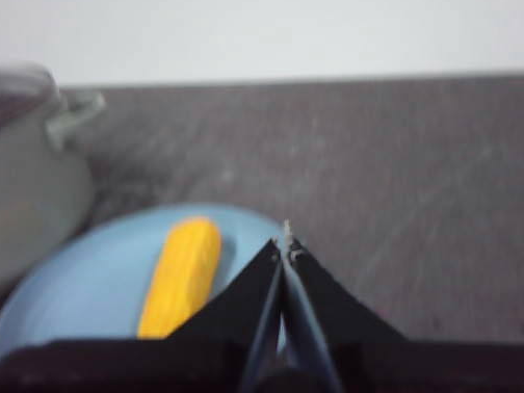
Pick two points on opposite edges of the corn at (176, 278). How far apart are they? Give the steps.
Physical span ≈ 3.9 cm
Edge pixels: (154, 272), (209, 289)
Span in the image = √((209 − 154)² + (289 − 272)²) = 58 px
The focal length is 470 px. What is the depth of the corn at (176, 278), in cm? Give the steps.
Distance = focal length × physical span ÷ span in the image = 470 × 3.9 ÷ 58 = 31.6 cm
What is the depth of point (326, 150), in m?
0.542
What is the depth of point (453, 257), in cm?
35.7
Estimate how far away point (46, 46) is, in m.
0.839
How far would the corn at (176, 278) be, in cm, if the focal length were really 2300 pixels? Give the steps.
Distance = focal length × physical span ÷ span in the image = 2300 × 3.9 ÷ 58 = 154.7 cm
